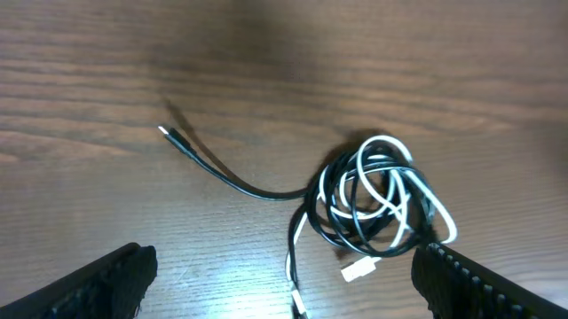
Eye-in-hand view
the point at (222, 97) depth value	23.5cm
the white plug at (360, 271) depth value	23.3cm
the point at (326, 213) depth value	25.2cm
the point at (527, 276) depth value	30.0cm
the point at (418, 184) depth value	24.6cm
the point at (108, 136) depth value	21.6cm
